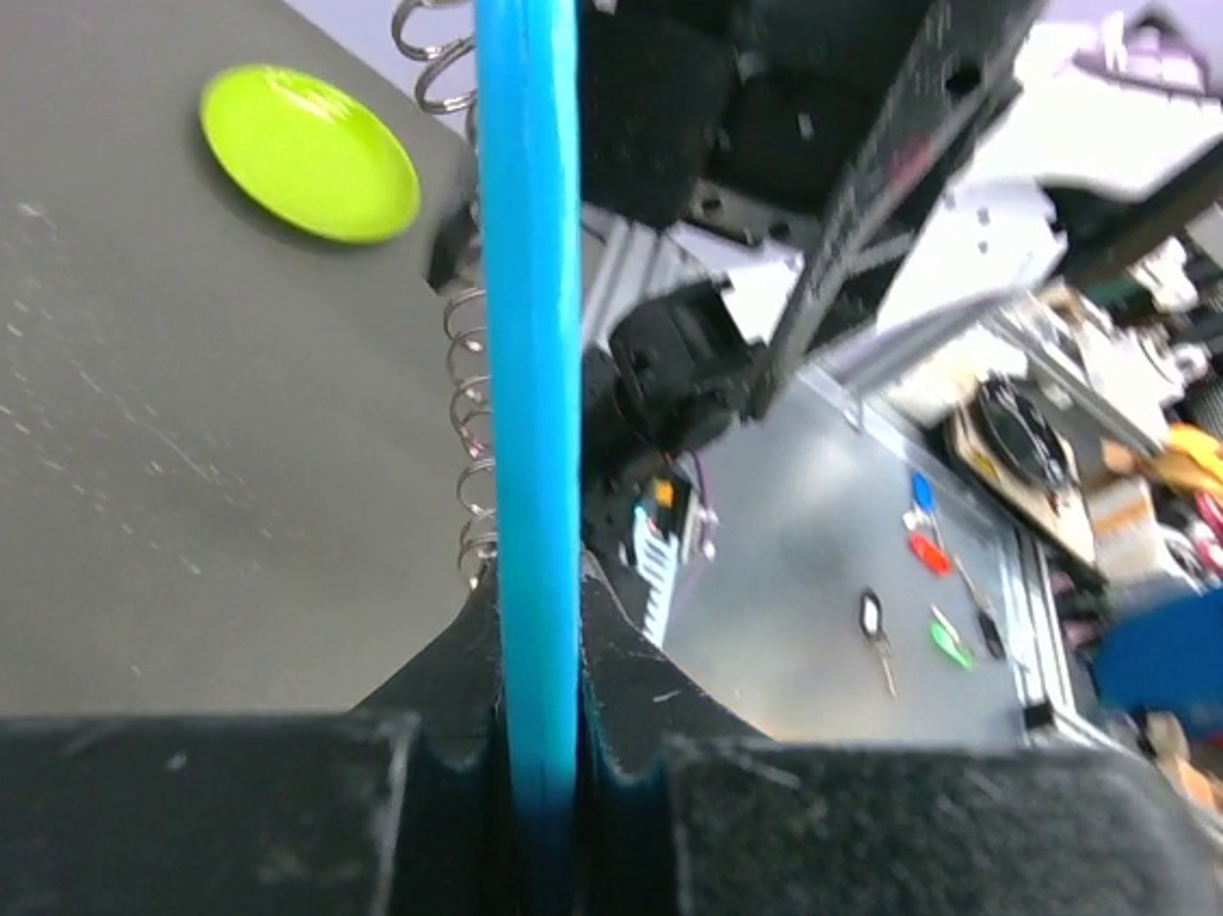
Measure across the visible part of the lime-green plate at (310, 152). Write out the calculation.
True size ≈ 15.7 cm
Opposite edges: (206, 85), (413, 223)
Size in pixels = √((413 − 206)² + (223 − 85)²) = 249 px
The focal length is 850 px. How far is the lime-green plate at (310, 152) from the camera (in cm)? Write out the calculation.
Depth = focal length × true size ÷ size in pixels = 850 × 15.7 ÷ 249 = 53.6 cm
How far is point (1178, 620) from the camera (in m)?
2.42
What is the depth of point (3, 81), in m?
0.48
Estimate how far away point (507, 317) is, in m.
0.06
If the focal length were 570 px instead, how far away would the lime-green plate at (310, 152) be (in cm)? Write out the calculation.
Depth = focal length × true size ÷ size in pixels = 570 × 15.7 ÷ 249 = 35.9 cm
